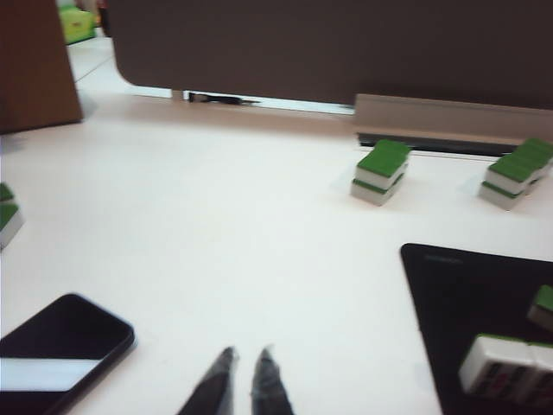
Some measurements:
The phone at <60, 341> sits 9 inches from the gripper's fingertips.
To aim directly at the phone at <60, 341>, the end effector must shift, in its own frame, down.
